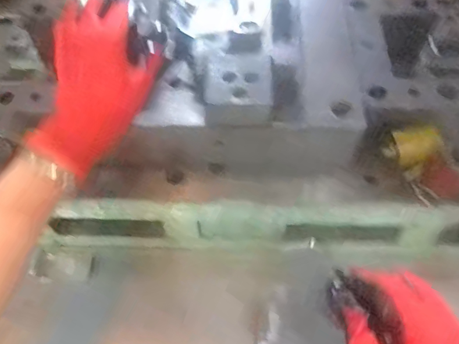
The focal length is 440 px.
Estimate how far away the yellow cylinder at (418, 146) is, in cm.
43.6
